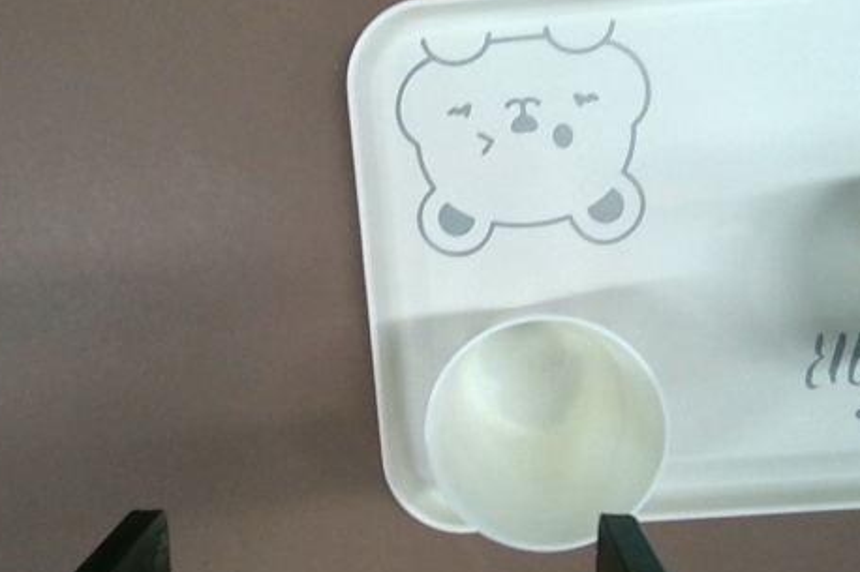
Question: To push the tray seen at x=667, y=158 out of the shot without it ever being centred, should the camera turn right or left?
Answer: Left.

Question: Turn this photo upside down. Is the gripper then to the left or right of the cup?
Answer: Right.

